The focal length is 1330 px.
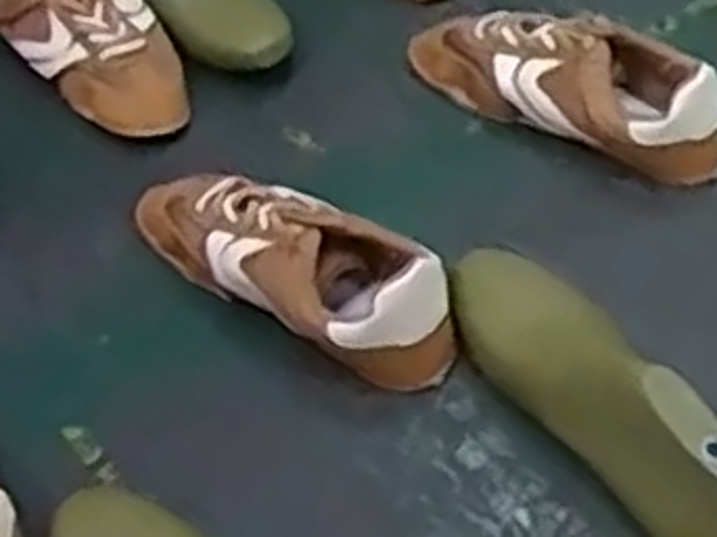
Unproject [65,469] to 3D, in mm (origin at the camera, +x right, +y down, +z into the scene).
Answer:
(-177, 121, 795)

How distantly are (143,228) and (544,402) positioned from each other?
0.975ft

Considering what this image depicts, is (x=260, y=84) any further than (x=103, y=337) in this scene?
Yes

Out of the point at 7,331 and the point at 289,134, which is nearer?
the point at 7,331

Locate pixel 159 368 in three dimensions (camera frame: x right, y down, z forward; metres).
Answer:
(-0.125, 0.063, 0.832)

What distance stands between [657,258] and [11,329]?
43.0cm

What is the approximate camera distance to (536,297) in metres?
0.794

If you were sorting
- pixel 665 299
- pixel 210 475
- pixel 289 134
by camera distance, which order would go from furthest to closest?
pixel 289 134
pixel 665 299
pixel 210 475

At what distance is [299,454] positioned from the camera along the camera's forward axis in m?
0.790

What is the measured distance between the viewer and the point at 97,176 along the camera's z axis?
0.948 metres

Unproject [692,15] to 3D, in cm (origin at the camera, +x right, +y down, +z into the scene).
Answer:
(26.2, -19.9, 105.8)

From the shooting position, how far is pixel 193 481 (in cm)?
78.5

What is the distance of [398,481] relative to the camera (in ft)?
2.545

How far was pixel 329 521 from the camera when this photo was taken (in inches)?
29.97

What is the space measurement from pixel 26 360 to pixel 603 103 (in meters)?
0.435

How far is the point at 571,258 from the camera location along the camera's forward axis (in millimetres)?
910

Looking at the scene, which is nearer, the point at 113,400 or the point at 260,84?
the point at 113,400

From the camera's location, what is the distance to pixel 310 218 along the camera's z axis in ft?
2.710

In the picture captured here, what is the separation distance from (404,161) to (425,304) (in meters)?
0.215

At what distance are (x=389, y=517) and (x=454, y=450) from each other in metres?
0.060

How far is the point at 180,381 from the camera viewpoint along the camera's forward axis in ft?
2.704

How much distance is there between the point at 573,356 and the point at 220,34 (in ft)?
1.248

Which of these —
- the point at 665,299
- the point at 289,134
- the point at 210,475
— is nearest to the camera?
the point at 210,475
